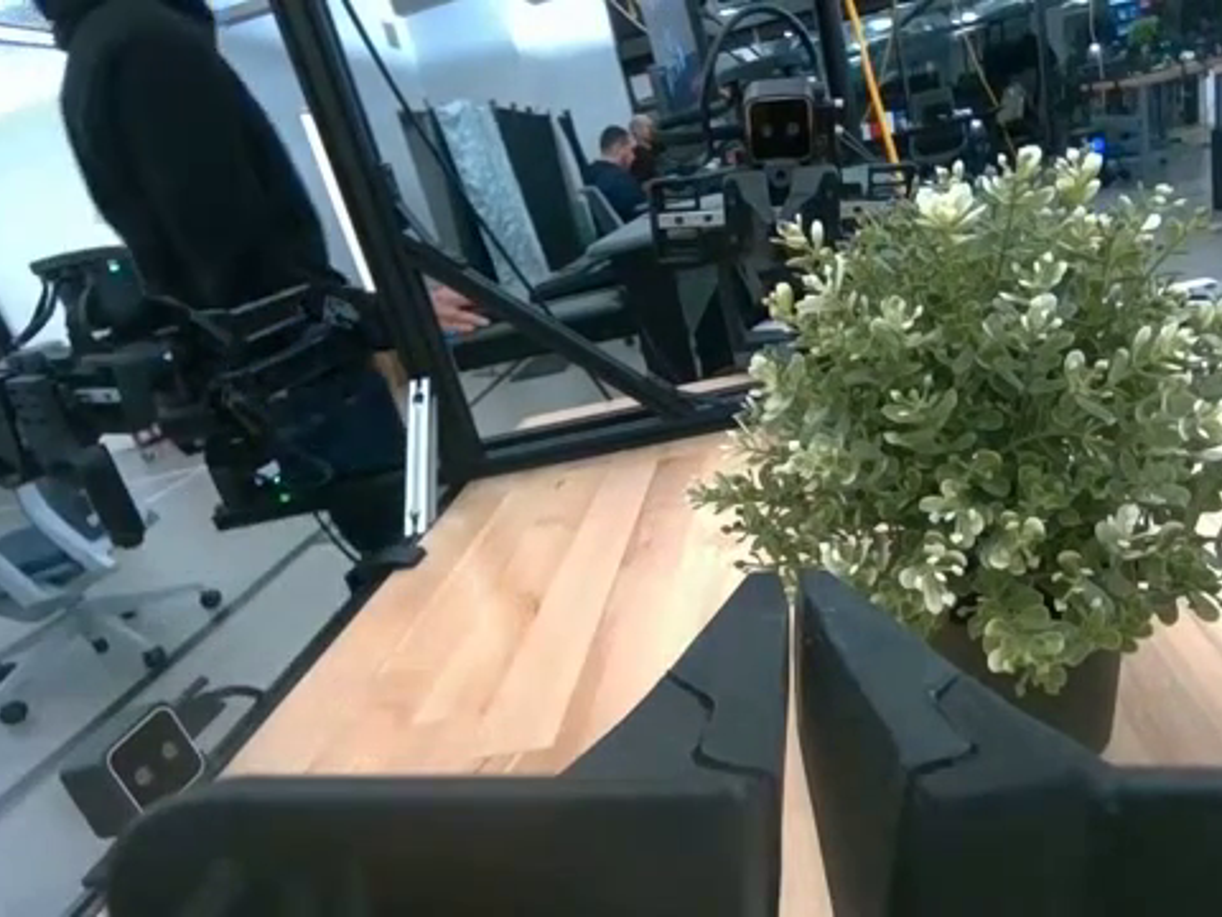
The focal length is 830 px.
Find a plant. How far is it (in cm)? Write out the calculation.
Pixel: (999, 436)
Edge pixels: (968, 616), (1154, 192)
Apparent size = √((1154 - 968)² + (616 - 192)²) = 463 px
True size ≈ 13.4 cm
Depth = focal length · true size / apparent size = 830 · 13.4 / 463 = 24.0 cm
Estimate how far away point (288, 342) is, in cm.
81.0
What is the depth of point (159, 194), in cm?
75.9
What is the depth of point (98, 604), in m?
2.869
